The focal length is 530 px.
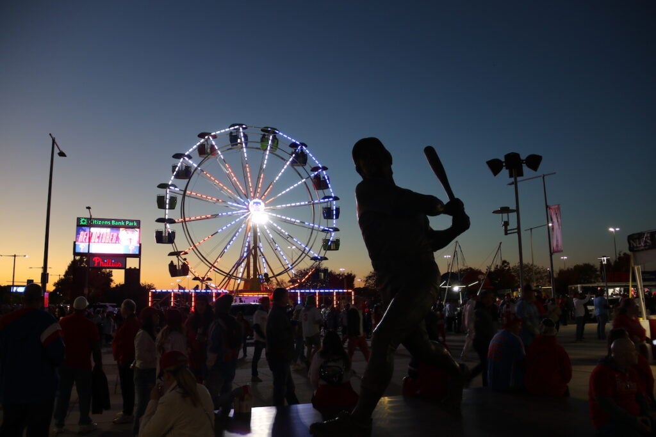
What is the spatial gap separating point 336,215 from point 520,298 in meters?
23.7

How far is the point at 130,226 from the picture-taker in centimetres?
5966

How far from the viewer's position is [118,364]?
7.39 m

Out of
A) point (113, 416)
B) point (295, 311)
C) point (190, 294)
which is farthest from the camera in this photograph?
point (190, 294)

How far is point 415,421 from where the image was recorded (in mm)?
3947

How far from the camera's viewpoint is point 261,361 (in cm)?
1487

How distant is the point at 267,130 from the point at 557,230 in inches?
661

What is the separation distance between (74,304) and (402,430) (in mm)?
4698

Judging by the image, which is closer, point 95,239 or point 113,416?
point 113,416

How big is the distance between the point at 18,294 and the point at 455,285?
5808cm

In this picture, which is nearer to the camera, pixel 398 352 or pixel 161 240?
pixel 398 352

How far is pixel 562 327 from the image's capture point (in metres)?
26.5

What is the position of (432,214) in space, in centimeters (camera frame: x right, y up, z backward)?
(68, 3, -349)

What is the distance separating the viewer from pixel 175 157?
99.0 feet

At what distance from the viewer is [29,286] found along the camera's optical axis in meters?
4.49

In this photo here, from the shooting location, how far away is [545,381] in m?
5.37

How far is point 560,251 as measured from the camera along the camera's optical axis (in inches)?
917

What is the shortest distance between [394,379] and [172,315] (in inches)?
218

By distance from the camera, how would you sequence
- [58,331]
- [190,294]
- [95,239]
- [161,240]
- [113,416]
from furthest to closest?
[95,239]
[190,294]
[161,240]
[113,416]
[58,331]

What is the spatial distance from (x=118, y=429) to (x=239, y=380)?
4.56m

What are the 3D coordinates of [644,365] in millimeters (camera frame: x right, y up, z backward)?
(3067, -1420, -5148)

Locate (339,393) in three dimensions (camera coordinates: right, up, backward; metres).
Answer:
(0.10, -1.62, -4.93)
